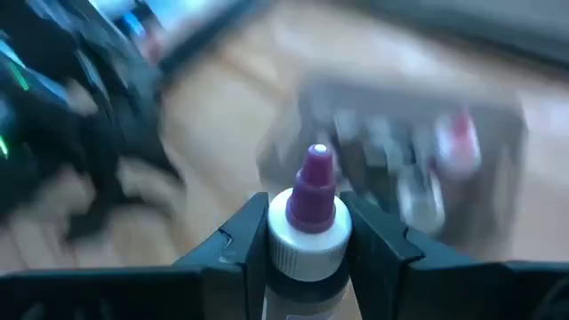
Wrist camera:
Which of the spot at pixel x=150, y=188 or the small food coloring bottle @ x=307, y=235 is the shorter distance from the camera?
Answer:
The nearer one is the small food coloring bottle @ x=307, y=235.
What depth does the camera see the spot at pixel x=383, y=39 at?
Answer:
The camera is 15.6 in from the spot at pixel x=383, y=39.
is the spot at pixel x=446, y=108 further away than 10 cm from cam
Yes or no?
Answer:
Yes.
